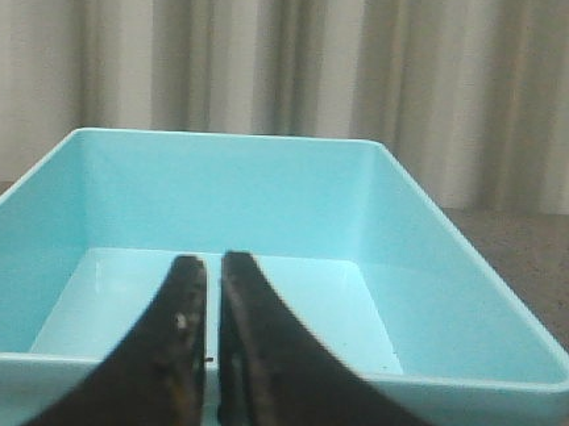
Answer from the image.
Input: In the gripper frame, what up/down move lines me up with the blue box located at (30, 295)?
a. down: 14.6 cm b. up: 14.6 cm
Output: a
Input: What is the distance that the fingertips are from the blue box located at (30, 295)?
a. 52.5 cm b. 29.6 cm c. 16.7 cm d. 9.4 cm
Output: b
